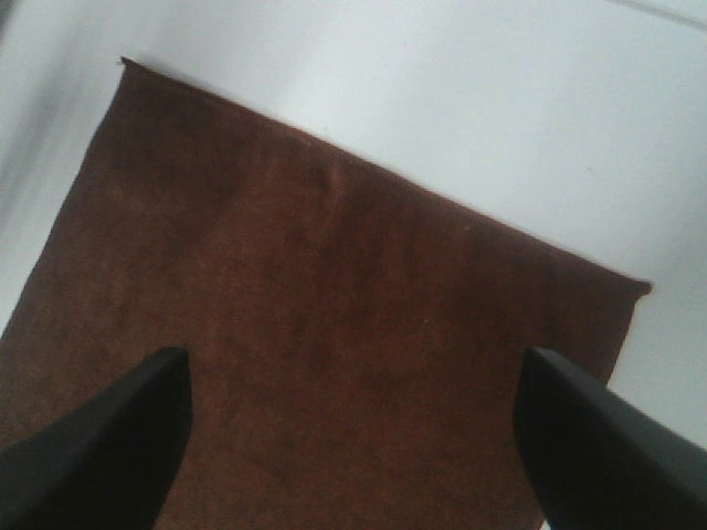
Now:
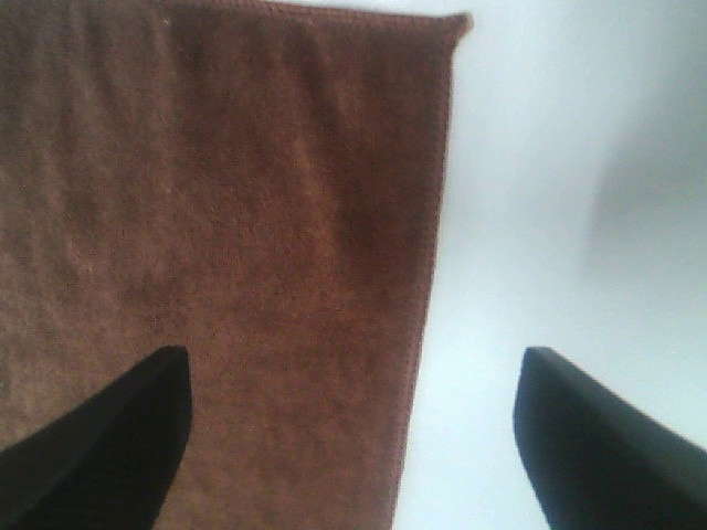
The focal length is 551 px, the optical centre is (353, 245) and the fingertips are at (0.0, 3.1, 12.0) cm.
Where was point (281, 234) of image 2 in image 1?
[493, 372]
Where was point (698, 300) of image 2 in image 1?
out of view
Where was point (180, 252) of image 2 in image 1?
[416, 362]
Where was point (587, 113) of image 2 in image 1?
out of view
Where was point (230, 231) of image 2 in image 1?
[457, 359]
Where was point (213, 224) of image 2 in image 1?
[447, 351]
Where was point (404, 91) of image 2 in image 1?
[602, 312]
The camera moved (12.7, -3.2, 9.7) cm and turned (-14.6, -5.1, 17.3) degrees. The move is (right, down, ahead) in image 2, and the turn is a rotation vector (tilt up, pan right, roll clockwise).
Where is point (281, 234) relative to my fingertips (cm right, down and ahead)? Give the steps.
Same point in image 1: (493, 372)
Lens distortion: small
Without the rotation = (493, 372) rotated by (14.6, 5.1, -17.3) degrees = (554, 178)
Parallax in x = 554 - 281 = 273 px
Pixels from centre = 554 - 353 = 201 px
Depth = (focal length * move right - pixels from centre * move ahead) / parallax = (551 * 12.7 - 201 * 9.7) / 273 = (6997.7 - 1949.7) / 273 = 5048 / 273 = 18.5 cm
Right of the camera = (x - centre x) * depth / focal length = (281 - 353) * 18.5 / 551 = -2.4 cm
Down from the camera = (y - centre y) * depth / focal length = (234 - 245) * 18.5 / 551 = -0.4 cm
From the fingertips = (right, down, depth) - fingertips = (-2.4, -0.4, 18.5) - (0.0, 3.1, 12.0) = (-2.4, -3.5, 6.5) cm
Between the fingers? no
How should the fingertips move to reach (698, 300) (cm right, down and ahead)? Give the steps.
Same point in image 1: out of view, so can't triangulate
Depth ≈ 15.9 cm
Right of the camera ≈ 9.8 cm
Down from the camera ≈ 1.6 cm
From the fingertips = (right, down, depth) - fingertips = (9.8, 1.6, 15.9) - (0.0, 3.1, 12.0) = (9.8, -1.5, 3.9) cm
Between the fingers? no
